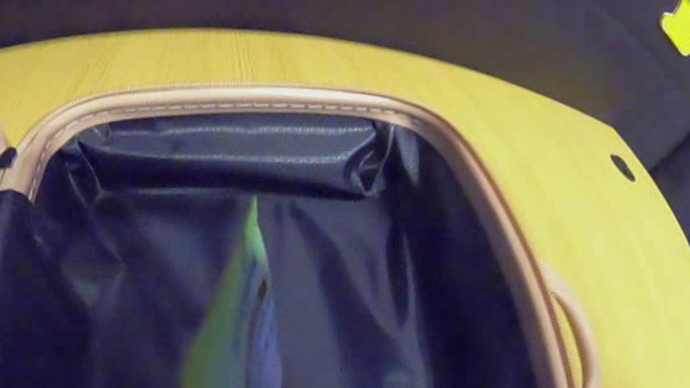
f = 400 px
Query: How far away from the viewer does the spot at <311, 328> sit (inches)? Digits only.
Result: 7.4
Query: Which object has the greater depth, the open suitcase seen at <303, 336> or the spot at <386, 137>?
Result: spot at <386, 137>
Query: If I'm looking through this camera, how far away is the spot at <478, 116> (inches)? Digits only.
Result: 17.0
Query: Compute the depth of the spot at <41, 163> in camera coordinates. In inches, please. Digits only.
Result: 5.8
